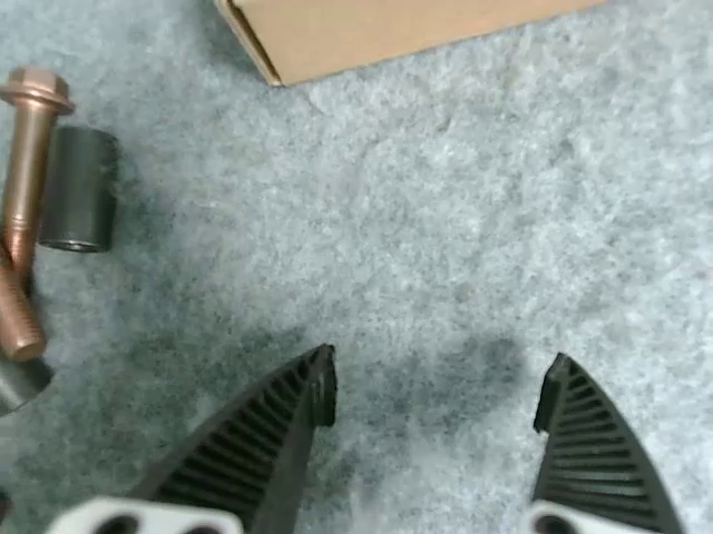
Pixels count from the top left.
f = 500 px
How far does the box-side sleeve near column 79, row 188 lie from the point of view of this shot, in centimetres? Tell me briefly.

From the lens, the box-side sleeve near column 79, row 188 is about 14.2 centimetres away.

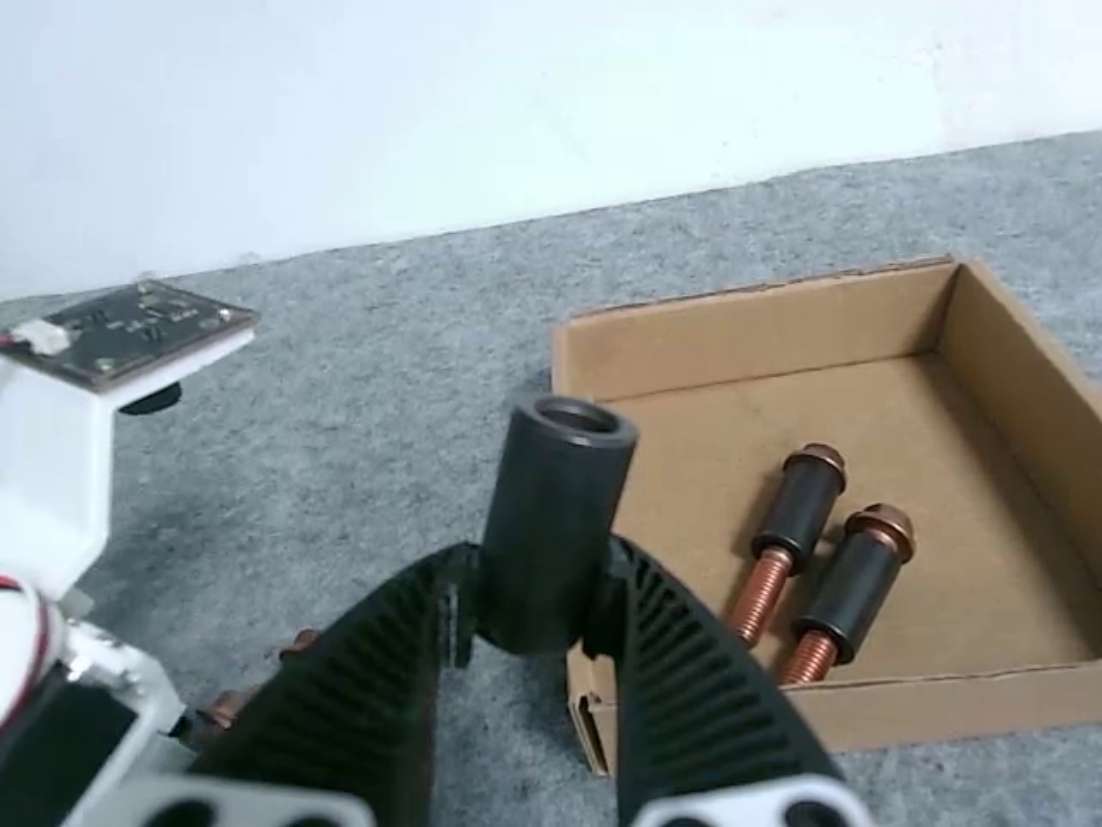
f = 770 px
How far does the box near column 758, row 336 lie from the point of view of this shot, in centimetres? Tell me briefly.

From the lens, the box near column 758, row 336 is about 30.1 centimetres away.

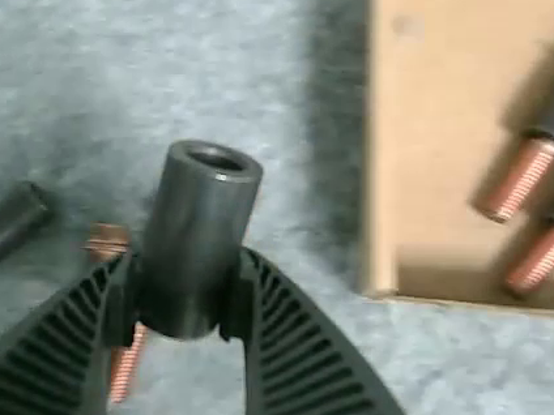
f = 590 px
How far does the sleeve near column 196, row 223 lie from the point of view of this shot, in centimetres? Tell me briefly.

From the lens, the sleeve near column 196, row 223 is about 10.9 centimetres away.

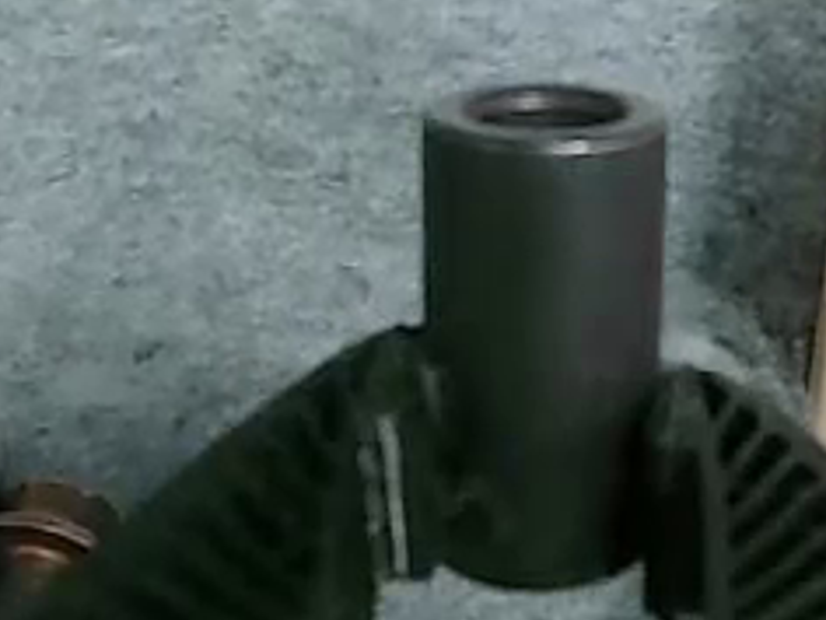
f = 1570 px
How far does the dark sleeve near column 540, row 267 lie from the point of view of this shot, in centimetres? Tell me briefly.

From the lens, the dark sleeve near column 540, row 267 is about 12.0 centimetres away.

